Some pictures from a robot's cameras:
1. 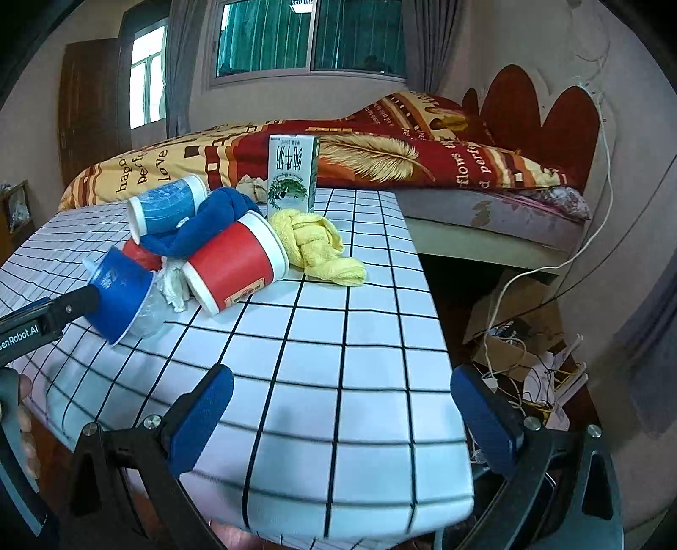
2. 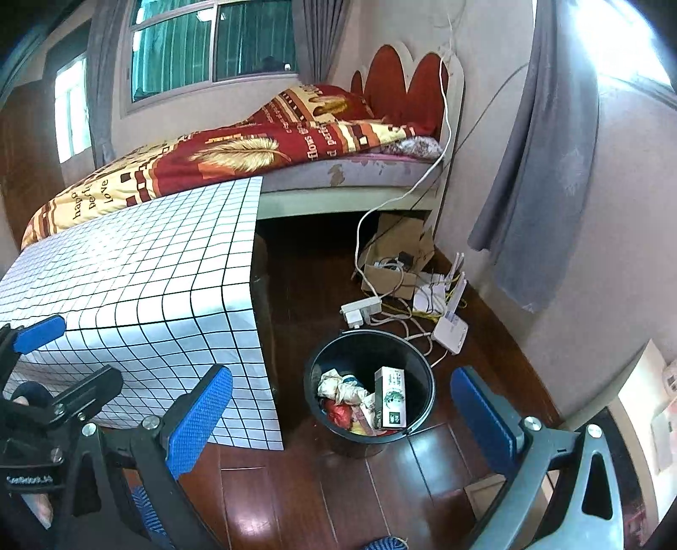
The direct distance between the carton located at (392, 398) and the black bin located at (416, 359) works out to 9.2 cm.
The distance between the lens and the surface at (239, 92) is 155.8 cm.
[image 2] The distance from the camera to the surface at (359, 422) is 50.6 cm.
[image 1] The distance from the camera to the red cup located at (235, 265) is 19.9 cm.
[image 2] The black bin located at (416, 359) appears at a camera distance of 49.5 cm.
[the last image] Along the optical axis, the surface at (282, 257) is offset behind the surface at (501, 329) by 37.8 cm.
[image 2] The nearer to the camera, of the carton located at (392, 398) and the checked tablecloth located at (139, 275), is the checked tablecloth.
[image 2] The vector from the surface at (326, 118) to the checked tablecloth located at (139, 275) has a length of 136.2 cm.
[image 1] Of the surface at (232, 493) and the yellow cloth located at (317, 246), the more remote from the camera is the yellow cloth located at (317, 246).
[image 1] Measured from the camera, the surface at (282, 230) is 24.7 cm away.
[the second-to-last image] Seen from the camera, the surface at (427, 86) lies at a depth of 139.4 cm.
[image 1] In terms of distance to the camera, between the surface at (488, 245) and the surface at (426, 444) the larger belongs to the surface at (488, 245).
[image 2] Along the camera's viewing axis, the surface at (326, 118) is 125.6 cm out.
